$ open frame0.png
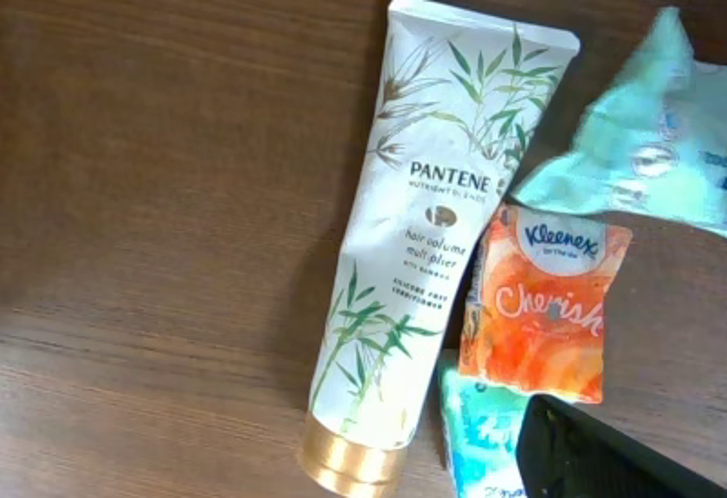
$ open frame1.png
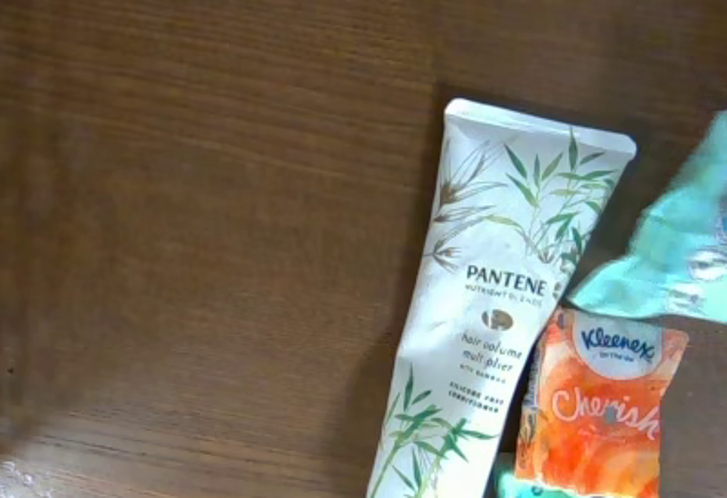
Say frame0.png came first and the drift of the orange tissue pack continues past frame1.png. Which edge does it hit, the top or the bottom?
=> The bottom.
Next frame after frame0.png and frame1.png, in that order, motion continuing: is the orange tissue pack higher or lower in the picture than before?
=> Lower.
